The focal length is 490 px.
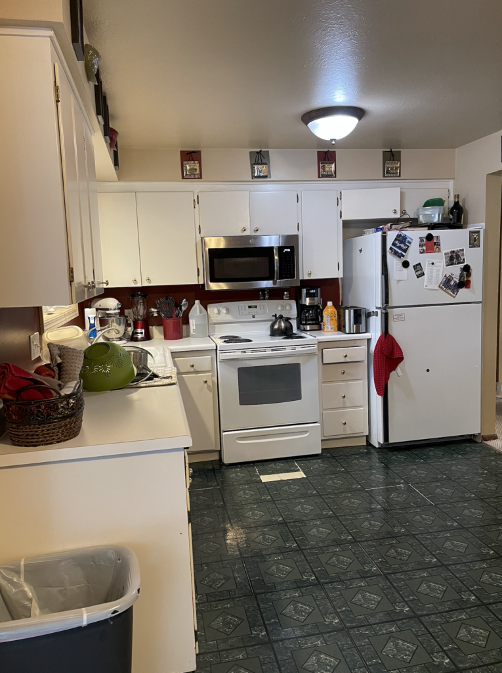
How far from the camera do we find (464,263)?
373cm

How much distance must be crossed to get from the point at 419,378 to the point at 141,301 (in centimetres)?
225

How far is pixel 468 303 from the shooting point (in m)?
3.79

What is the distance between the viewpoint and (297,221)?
13.0 ft

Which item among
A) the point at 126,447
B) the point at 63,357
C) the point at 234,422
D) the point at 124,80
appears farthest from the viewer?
the point at 234,422

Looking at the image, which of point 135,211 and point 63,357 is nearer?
point 63,357

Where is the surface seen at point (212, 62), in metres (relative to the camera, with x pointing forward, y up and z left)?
(2.23, 1.24, 0.18)

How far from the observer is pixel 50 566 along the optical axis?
4.57 feet

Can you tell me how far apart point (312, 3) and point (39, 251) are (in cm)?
130

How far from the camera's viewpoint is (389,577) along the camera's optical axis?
2260 mm

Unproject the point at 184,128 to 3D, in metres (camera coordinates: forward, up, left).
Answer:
(3.23, 1.36, 0.43)

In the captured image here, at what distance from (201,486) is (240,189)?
2245 millimetres

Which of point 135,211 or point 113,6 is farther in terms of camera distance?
point 135,211

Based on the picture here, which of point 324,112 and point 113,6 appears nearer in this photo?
point 113,6

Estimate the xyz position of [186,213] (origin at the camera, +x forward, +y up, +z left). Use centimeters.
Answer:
(379, 94, 50)

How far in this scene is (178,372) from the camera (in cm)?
359

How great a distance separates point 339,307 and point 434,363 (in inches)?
34.4

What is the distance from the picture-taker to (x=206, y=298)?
4.20 metres

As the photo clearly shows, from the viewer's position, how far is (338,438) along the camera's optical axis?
3938 mm

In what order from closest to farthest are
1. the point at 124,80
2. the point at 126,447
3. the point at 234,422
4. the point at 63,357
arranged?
the point at 126,447
the point at 63,357
the point at 124,80
the point at 234,422

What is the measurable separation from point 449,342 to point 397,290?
597mm

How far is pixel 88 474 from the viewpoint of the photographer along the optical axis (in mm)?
1496

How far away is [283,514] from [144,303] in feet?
6.51
